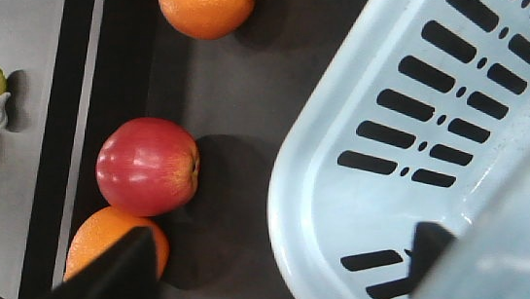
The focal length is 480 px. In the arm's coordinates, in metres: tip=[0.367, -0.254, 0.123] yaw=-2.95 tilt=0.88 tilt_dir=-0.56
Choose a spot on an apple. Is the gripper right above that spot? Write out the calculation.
Apple: at (147, 166)
Spot straight below the gripper: (521, 240)
Offset right in the image ≈ -0.280 m
Offset up in the image ≈ 0.057 m
Image right, in the arm's axes = (cos(yaw), sin(yaw)) = (cos(-2.95), sin(-2.95)) = (-0.982, -0.190)
Image up, in the arm's axes = (-sin(yaw), cos(yaw)) = (0.190, -0.982)
Move = offset right · image right + offset up · image up = -0.280 · (-0.982, -0.190) + 0.057 · (0.190, -0.982) = (0.286, -0.003) m
Goal = tip + move = (0.367, -0.254) + (0.286, -0.003) = (0.653, -0.257) m
Length of the move = √(0.286² + (-0.003)²) = 0.286 m
Lined up (within 0.02 m)? 0.286 ≥ 0.02, so no
